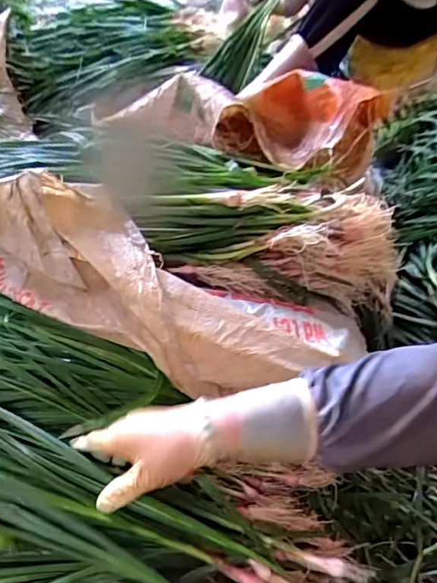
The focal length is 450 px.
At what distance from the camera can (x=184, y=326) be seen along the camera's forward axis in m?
0.43

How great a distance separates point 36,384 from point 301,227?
13.12 inches

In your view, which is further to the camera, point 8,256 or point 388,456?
point 8,256

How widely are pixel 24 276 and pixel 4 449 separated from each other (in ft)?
0.64

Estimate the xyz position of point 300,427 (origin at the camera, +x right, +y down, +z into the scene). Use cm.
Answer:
(5.9, 10.3, 34.3)

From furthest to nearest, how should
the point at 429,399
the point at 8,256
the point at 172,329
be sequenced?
the point at 8,256
the point at 172,329
the point at 429,399

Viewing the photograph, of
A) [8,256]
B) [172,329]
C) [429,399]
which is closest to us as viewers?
[429,399]

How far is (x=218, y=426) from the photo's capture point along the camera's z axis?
333 mm

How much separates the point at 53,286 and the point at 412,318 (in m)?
0.58

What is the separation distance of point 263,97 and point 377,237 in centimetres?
36.2

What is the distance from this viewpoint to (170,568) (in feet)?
1.21

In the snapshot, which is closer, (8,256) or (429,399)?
(429,399)

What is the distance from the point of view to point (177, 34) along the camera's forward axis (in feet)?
6.12

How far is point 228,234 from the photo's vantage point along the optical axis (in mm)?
593

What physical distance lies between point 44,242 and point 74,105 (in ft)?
4.19

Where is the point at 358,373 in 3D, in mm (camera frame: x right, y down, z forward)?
(95, 65, 353)

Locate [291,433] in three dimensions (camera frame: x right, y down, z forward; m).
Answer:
(0.053, 0.108, 0.343)

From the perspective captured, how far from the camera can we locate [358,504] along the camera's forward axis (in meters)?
0.56

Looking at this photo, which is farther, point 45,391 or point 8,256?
point 8,256

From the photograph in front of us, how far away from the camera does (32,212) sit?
17.16 inches

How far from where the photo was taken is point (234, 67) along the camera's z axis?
1685 millimetres

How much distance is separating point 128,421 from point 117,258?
151 mm

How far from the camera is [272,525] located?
423 mm
